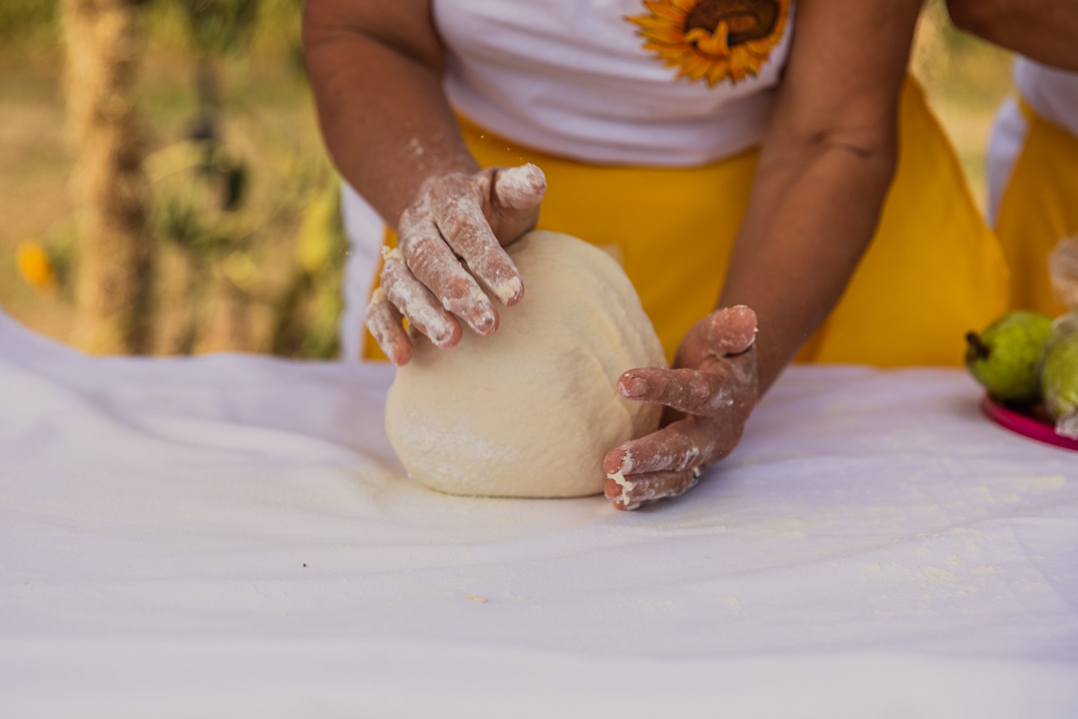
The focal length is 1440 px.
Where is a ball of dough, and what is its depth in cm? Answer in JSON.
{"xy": [531, 382], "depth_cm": 88.6}
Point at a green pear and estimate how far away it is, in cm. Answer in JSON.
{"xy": [1009, 356], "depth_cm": 102.2}
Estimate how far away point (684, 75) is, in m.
1.08
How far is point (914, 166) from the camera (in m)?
1.27
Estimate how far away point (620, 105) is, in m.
1.14
